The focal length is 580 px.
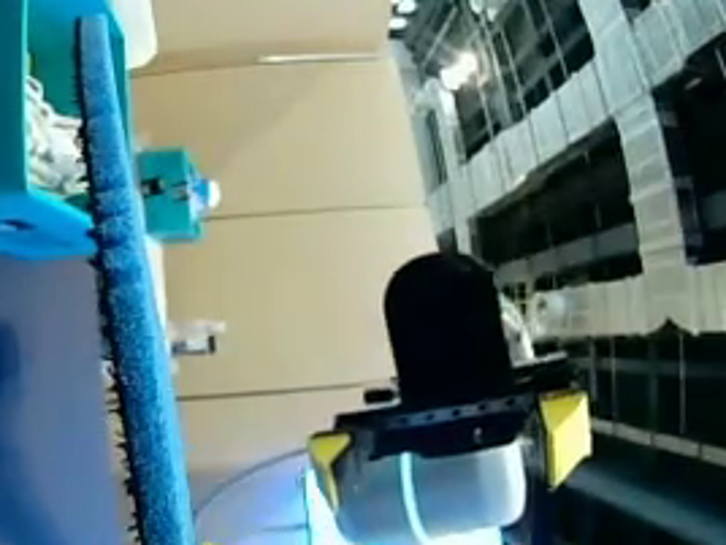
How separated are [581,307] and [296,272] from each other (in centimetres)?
445.8

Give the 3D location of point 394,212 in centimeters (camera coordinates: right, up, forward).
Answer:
(14.4, 26.2, 254.8)

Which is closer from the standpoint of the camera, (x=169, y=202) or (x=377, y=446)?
(x=377, y=446)

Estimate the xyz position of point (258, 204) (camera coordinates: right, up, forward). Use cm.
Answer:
(-44.7, 29.7, 246.6)

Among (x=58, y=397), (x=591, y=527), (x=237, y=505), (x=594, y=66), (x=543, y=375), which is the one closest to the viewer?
(x=543, y=375)

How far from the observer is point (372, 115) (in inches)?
106.22

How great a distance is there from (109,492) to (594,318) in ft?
18.462

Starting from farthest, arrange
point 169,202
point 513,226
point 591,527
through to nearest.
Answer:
point 513,226
point 591,527
point 169,202

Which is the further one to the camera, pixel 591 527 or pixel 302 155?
pixel 591 527

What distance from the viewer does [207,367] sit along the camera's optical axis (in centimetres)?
218.7

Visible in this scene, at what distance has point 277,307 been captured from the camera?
91.62 inches

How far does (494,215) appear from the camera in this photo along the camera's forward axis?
24.524 ft

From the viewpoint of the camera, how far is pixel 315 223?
2476 millimetres

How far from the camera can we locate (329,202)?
99.24 inches

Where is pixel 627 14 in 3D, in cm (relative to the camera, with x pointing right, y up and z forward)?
(260.4, 232.6, 453.2)

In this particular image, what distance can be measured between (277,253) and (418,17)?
647.5 centimetres

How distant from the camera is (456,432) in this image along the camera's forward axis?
1.003 feet

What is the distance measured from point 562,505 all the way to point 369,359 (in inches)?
203.99

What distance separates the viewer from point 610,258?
560.9 cm

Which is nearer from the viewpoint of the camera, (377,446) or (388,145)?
(377,446)

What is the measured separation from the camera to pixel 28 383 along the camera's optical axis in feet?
1.920

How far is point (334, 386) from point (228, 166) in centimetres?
107.2

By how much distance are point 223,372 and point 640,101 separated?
443.9 centimetres
